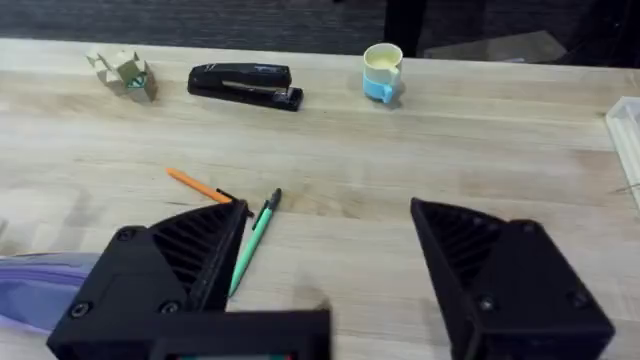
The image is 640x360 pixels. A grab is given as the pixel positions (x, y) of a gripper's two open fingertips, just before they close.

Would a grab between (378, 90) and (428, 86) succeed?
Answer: No

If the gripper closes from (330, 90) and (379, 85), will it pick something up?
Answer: No

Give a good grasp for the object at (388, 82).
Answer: [[356, 73], [406, 75]]

